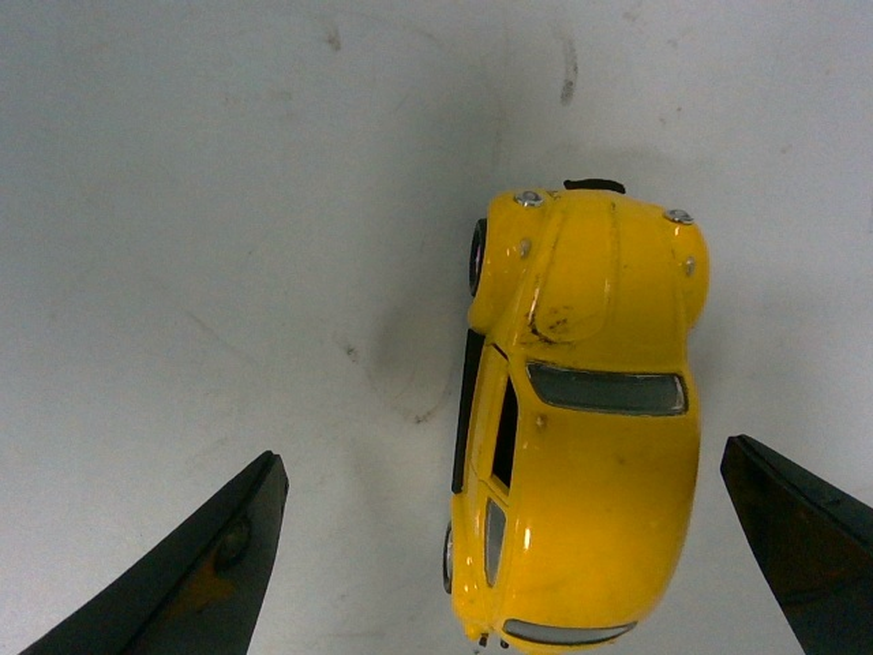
> Am I, at my fingertips, closer than 4 centimetres to the toy at (x=574, y=478)? Answer yes or no.
Yes
